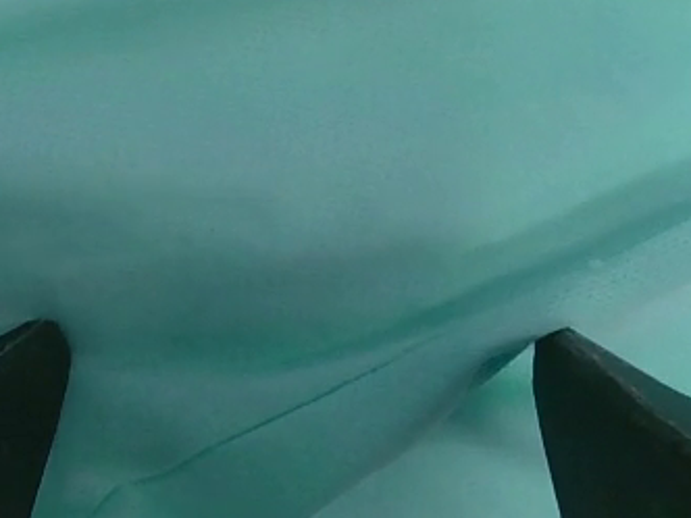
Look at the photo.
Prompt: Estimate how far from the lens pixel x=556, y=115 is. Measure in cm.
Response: approximately 15.1 cm

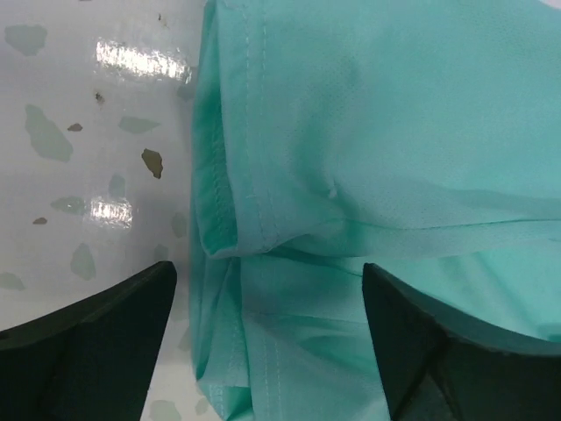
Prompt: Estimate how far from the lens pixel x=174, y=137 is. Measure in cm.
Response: approximately 13.9 cm

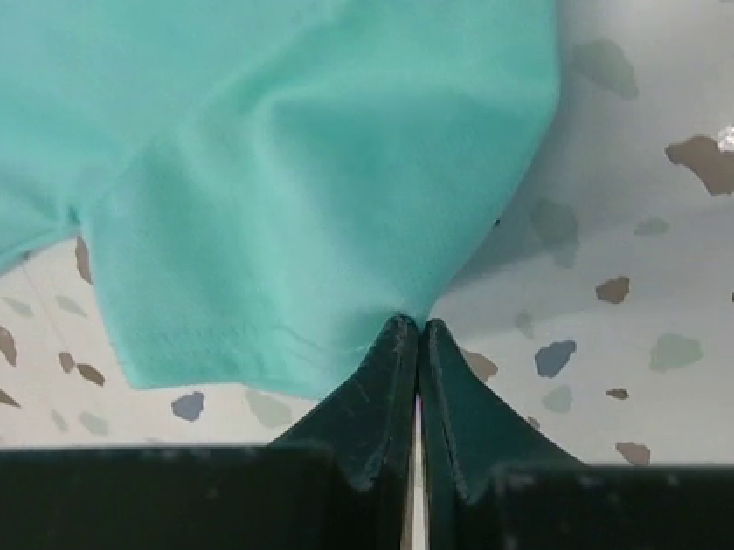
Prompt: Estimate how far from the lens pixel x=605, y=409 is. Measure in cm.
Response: approximately 20.6 cm

